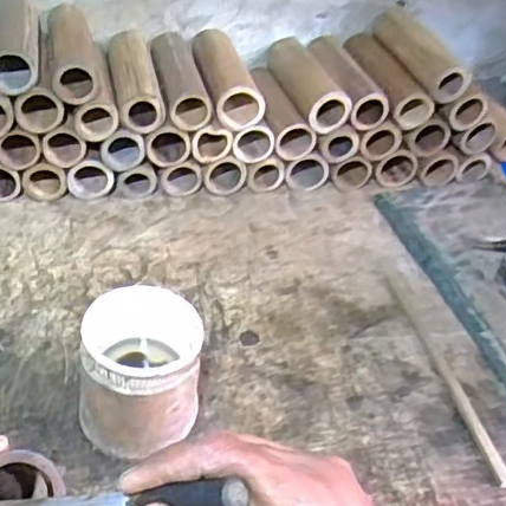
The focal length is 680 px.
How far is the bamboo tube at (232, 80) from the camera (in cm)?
87.3
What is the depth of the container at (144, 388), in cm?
57.0
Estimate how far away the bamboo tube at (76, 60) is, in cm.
82.2
